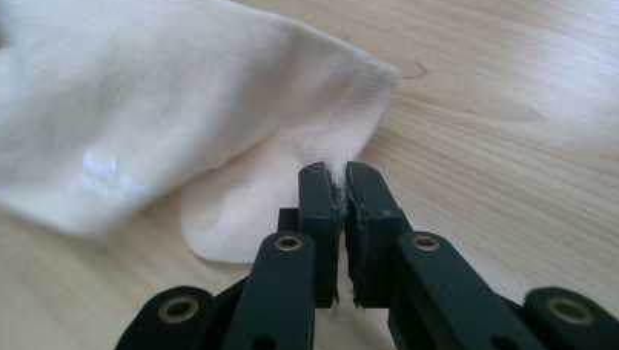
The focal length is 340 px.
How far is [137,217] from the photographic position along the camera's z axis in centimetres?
12.8

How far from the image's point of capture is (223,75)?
111 millimetres

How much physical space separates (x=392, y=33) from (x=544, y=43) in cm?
6.8

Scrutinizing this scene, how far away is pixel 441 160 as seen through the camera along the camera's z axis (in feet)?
0.419

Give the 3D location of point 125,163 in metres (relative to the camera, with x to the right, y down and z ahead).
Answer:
(-0.068, -0.004, 0.122)

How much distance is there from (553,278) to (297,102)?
0.099 meters

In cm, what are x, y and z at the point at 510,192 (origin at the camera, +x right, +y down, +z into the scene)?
(7.2, 0.6, 12.0)

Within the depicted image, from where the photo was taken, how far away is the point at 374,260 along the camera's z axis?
0.246 feet

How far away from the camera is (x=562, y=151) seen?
125 mm

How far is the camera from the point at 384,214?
0.241ft

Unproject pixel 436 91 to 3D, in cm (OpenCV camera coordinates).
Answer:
(5.5, -3.6, 14.3)

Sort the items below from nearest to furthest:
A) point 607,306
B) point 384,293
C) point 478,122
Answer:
1. point 384,293
2. point 607,306
3. point 478,122

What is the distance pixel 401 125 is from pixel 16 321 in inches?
6.17

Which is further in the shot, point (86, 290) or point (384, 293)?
point (86, 290)

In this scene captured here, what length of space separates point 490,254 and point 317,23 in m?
0.131

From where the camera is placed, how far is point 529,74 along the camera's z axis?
0.143 m

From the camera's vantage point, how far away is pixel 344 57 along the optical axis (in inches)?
3.84

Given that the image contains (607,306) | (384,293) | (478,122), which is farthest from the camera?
(478,122)

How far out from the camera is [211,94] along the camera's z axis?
4.47 inches

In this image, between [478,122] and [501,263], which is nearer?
[501,263]

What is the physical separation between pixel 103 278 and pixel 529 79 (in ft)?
0.610

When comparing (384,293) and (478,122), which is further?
(478,122)
